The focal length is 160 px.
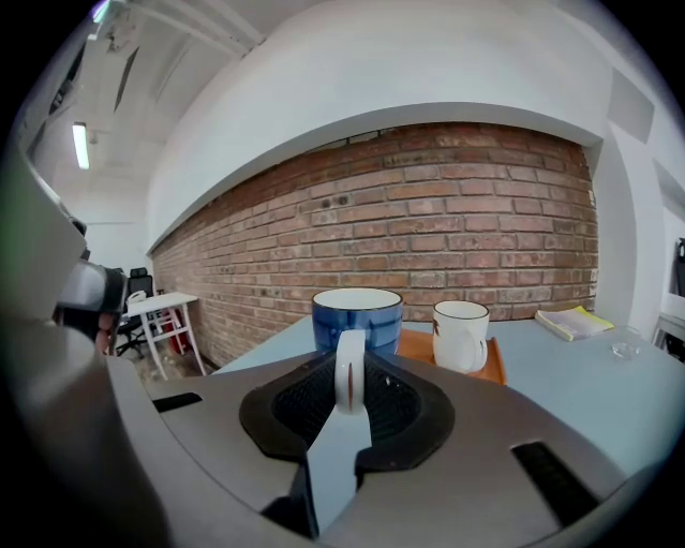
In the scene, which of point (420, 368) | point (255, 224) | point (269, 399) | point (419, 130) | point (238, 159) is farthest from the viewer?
point (255, 224)

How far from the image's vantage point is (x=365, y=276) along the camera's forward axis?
21.79 inches

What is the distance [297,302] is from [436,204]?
0.645 meters

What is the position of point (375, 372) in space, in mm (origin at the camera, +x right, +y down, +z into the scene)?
(19, 57, 84)

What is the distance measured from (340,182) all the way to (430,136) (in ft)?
1.163

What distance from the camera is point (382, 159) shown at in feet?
1.551

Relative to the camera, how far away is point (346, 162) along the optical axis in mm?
520

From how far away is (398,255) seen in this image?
0.501m

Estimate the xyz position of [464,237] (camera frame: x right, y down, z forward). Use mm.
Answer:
(370, -110, 414)

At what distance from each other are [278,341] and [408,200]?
0.596 meters

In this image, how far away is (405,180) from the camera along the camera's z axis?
1.500 feet

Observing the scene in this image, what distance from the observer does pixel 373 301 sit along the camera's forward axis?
14.3 cm

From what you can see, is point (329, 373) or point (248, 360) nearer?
point (329, 373)

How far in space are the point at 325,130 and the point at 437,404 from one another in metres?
0.643

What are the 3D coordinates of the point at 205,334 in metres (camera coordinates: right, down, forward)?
(-1.274, 0.559, 1.201)

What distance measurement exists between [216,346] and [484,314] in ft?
5.638

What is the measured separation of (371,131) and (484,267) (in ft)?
1.964

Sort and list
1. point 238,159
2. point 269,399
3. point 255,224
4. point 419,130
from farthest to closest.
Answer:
point 255,224
point 238,159
point 419,130
point 269,399

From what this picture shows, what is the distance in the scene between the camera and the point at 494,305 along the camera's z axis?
0.395 meters

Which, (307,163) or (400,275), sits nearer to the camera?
(400,275)

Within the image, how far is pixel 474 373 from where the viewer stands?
0.163 metres

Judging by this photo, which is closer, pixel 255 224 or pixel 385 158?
pixel 385 158

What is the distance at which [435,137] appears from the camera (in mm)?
391
